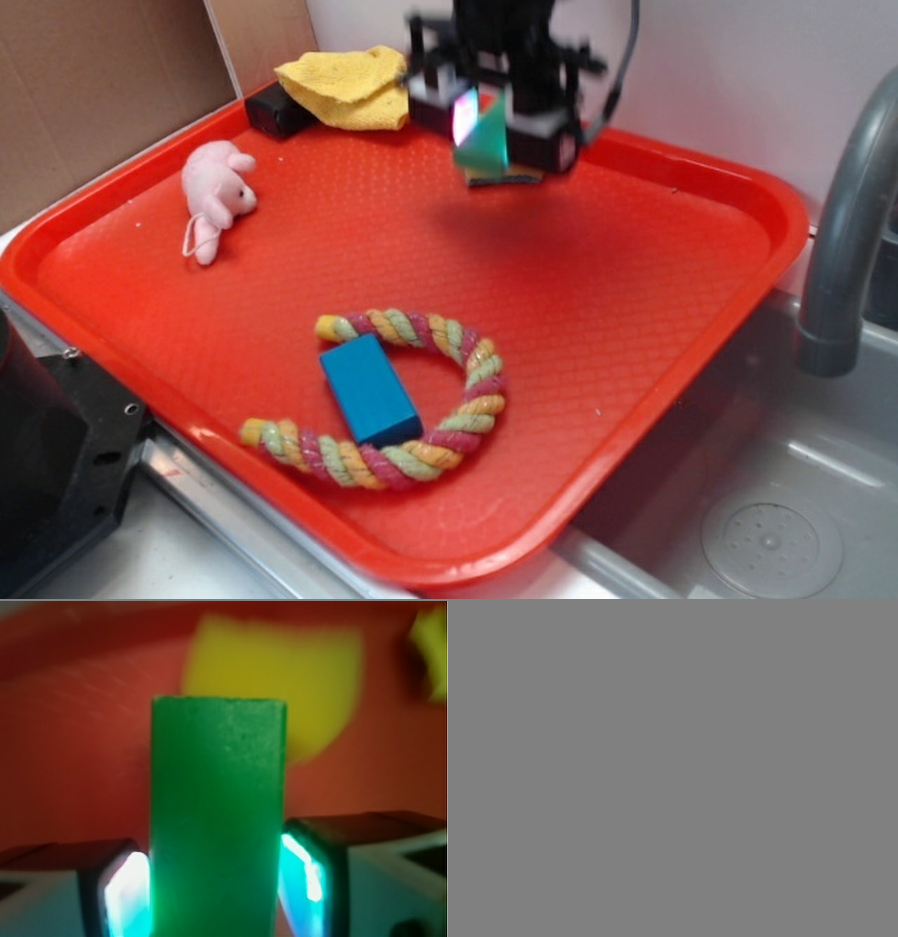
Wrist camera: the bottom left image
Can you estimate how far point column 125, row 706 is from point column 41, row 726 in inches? 1.5
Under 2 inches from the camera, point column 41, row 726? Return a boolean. false
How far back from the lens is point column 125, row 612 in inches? 3.7
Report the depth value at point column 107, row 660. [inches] 3.9
